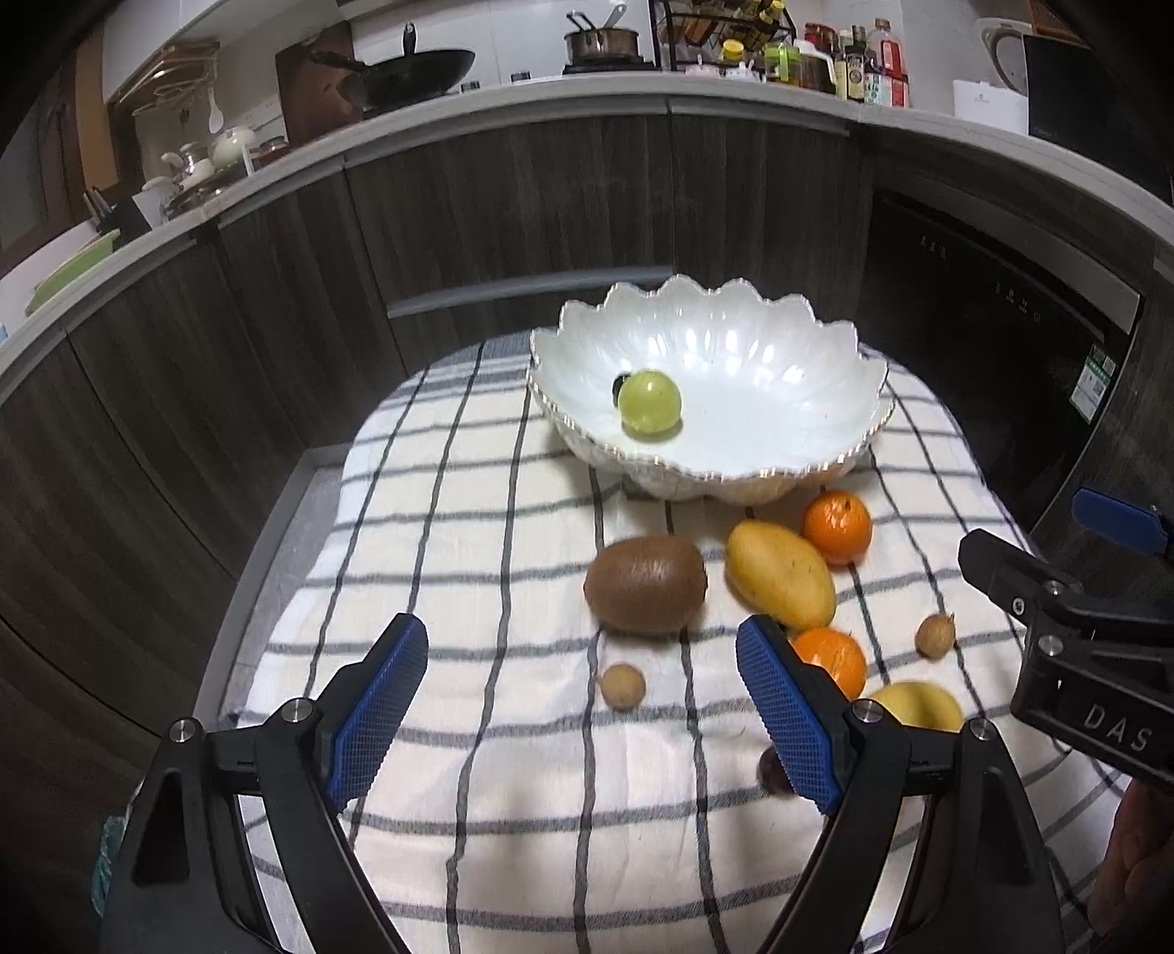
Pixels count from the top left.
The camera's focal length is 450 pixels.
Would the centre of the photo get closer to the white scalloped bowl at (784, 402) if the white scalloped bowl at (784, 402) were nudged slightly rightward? No.
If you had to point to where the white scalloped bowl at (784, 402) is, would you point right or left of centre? Right.
